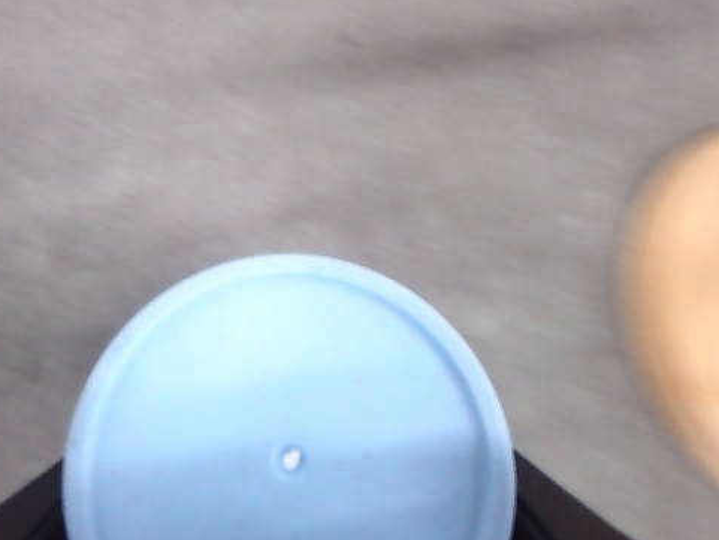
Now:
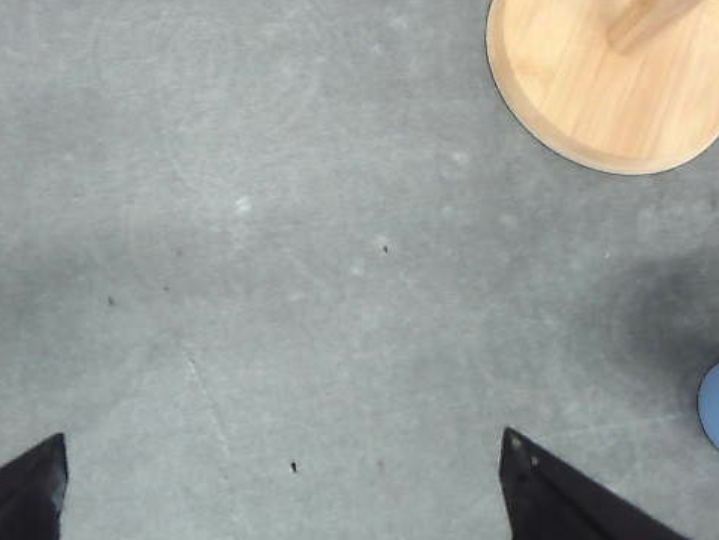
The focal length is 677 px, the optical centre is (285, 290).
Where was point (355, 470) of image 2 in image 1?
out of view
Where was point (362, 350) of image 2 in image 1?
out of view
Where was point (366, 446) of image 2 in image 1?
out of view
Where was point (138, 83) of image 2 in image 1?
hidden
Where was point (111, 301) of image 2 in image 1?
out of view
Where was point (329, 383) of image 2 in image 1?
out of view
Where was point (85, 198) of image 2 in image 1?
out of view
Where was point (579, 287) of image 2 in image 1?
out of view
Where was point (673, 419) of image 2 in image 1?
out of view
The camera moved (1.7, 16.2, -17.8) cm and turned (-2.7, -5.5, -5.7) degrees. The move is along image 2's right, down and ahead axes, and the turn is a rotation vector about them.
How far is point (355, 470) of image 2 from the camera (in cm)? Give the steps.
Match in image 1: out of view, so can't triangulate
Depth by eye ≈ 34.3 cm
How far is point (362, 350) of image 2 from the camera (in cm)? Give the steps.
Match in image 1: out of view, so can't triangulate
Depth by eye ≈ 35.7 cm
